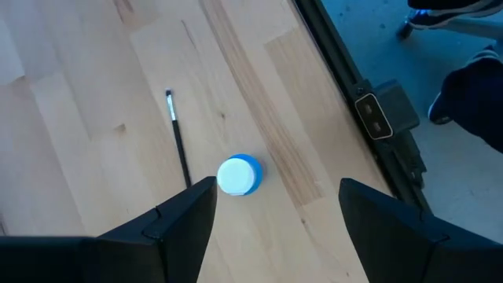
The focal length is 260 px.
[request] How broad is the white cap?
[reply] 3 cm.
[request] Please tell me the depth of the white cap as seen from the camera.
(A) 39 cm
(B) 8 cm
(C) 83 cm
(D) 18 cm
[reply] D
